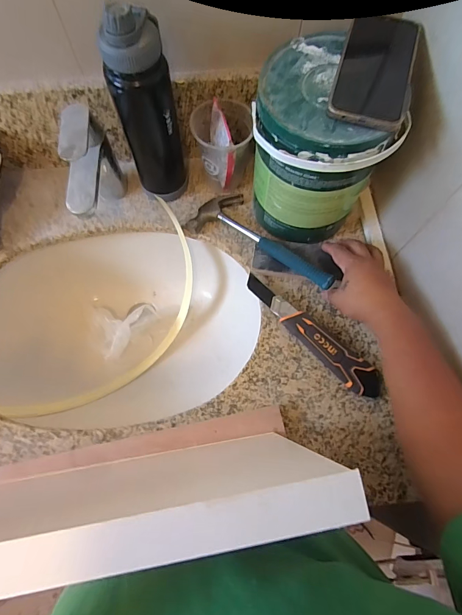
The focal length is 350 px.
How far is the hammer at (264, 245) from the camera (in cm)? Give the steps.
Edges: (192, 218), (335, 281)
Real span across the line of sight ≈ 24.8 cm
Apparent span = √((335 - 192)² + (281 - 218)²) = 156 px
Distance = focal length × real span / apparent span = 350 × 24.8 / 156 = 55.6 cm
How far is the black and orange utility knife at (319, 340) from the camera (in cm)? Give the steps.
Edges: (247, 287), (381, 391)
Real span across the line of sight ≈ 25.0 cm
Apparent span = √((381 - 247)² + (391 - 287)²) = 170 px
Distance = focal length × real span / apparent span = 350 × 25.0 / 170 = 51.5 cm
